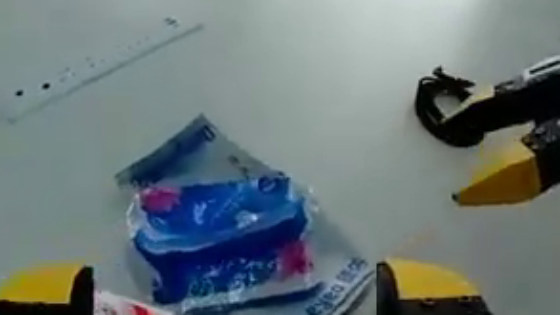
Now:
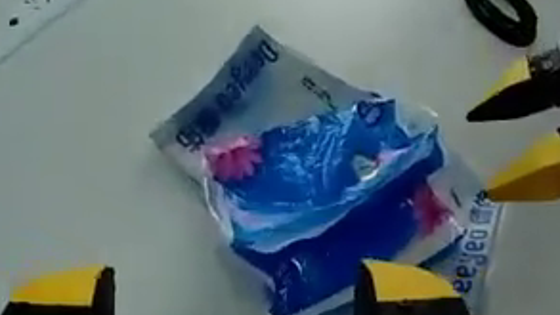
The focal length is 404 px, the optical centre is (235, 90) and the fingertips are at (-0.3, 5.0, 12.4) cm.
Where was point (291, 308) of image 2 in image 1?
[167, 297]
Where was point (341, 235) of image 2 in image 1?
[212, 259]
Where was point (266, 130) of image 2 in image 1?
[189, 185]
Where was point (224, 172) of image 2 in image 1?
[150, 205]
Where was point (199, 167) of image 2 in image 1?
[134, 199]
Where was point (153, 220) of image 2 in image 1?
[102, 229]
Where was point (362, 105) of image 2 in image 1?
[264, 179]
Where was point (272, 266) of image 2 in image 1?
[161, 266]
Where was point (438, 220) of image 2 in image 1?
[300, 269]
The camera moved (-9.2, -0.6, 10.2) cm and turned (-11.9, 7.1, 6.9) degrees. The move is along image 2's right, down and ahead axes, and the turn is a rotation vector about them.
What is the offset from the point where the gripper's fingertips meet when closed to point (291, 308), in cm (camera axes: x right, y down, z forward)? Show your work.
In image 1: (167, 297)
Lens distortion: too large to triangulate
Depth ≈ 17.0 cm
Right of the camera ≈ 2.6 cm
Down from the camera ≈ 10.3 cm
From the fingertips = (right, down, depth) - fingertips = (2.6, 10.3, 17.0) - (-0.3, 5.0, 12.4) = (2.9, 5.3, 4.6) cm
Between the fingers? no
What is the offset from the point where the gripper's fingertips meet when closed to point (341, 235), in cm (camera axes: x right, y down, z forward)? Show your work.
In image 1: (212, 259)
Lens distortion: large, but it mostly cancels out here
With the camera's turn undone = (212, 259) rotated by (11.9, -7.1, -6.9) degrees = (179, 173)
Parallax in x = 179 - 341 = -162 px
Pixels from centre = 179 - 235 = -56 px
Depth = (focal length * move right - pixels from centre * move ahead) / parallax = (404 * (-9.2) - (-56) * 10.2) / (-162) = (-3716.8 - (-571.2)) / (-162) = -3145.6 / (-162) = 19.4 cm
Right of the camera ≈ 5.5 cm
Down from the camera ≈ 7.5 cm
From the fingertips = (right, down, depth) - fingertips = (5.5, 7.5, 19.4) - (-0.3, 5.0, 12.4) = (5.8, 2.5, 7.0) cm
Between the fingers? no
